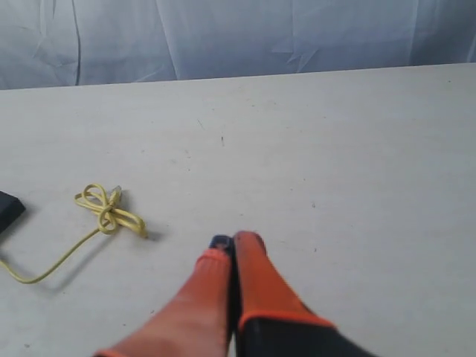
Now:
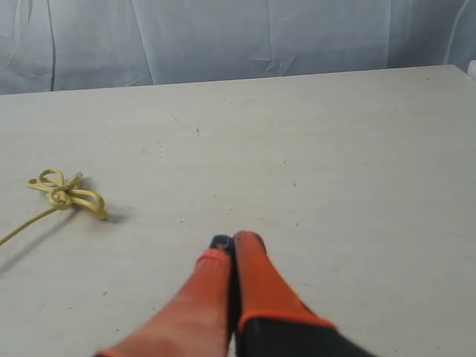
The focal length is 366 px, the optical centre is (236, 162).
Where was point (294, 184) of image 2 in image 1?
[314, 205]
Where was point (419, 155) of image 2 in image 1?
[433, 175]
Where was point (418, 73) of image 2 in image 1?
[440, 73]
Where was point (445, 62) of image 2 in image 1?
[469, 59]
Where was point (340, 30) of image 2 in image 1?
[364, 24]
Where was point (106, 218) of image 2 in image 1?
[147, 236]
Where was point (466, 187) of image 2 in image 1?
[473, 215]
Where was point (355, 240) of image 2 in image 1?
[367, 268]
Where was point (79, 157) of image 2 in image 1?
[115, 166]
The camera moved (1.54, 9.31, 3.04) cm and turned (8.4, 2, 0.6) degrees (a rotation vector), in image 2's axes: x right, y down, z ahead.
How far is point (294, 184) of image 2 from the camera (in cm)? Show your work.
Same point in image 1: (314, 205)
Lens distortion: small
Without the rotation = (314, 205) rotated by (-8.4, -2, -0.6) degrees = (303, 259)
Parallax in y = 259 - 184 = 75 px
Pixels from centre = 259 - 162 = 97 px
Depth = (focal length · move down - pixels from centre · move ahead) / parallax = (366 · 9.31 - 97 · 3.04) / 75 = (3407.46 - 294.88) / 75 = 3112.58 / 75 = 41.5 cm
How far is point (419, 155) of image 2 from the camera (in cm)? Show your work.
Same point in image 1: (433, 175)
Lens distortion: small
Without the rotation = (433, 175) rotated by (-8.4, -2, -0.6) degrees = (420, 227)
Parallax in y = 227 - 155 = 72 px
Pixels from centre = 227 - 162 = 65 px
Depth = (focal length · move down - pixels from centre · move ahead) / parallax = (366 · 9.31 - 65 · 3.04) / 72 = (3407.46 - 197.6) / 72 = 3209.86 / 72 = 44.6 cm
